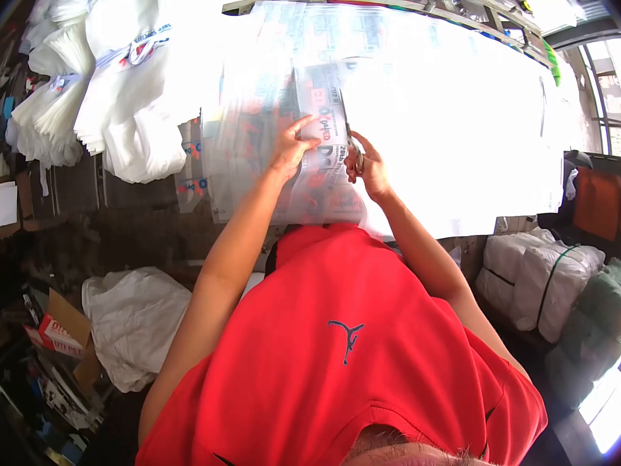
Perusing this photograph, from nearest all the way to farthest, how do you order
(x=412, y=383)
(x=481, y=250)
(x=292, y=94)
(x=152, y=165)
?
(x=412, y=383)
(x=152, y=165)
(x=292, y=94)
(x=481, y=250)

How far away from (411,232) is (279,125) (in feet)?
1.258

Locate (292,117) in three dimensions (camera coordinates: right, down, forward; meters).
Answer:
(-0.043, -0.273, 0.524)

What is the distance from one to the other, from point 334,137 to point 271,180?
0.171m

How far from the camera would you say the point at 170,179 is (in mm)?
600

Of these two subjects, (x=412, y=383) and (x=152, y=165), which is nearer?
(x=412, y=383)

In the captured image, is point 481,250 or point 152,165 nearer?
point 152,165

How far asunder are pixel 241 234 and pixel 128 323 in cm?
99.0

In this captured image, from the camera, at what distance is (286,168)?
452 millimetres

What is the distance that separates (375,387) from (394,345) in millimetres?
52

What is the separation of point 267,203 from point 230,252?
0.118 m

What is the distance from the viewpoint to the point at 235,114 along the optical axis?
53.8cm

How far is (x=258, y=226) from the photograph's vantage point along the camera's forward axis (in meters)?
0.412

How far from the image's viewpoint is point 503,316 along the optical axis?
1.062 meters

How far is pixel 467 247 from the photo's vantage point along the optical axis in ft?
4.688

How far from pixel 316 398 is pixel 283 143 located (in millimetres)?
427

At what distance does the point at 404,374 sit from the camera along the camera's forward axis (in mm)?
174

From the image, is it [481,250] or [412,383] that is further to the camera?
[481,250]

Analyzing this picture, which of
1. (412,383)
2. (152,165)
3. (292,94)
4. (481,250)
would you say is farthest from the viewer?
(481,250)

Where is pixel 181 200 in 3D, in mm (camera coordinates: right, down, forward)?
(-369, -92, 611)

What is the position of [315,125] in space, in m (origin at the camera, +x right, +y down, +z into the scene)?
(0.010, -0.235, 0.489)

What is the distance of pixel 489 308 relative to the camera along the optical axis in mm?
1242

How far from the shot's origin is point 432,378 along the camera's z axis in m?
0.162
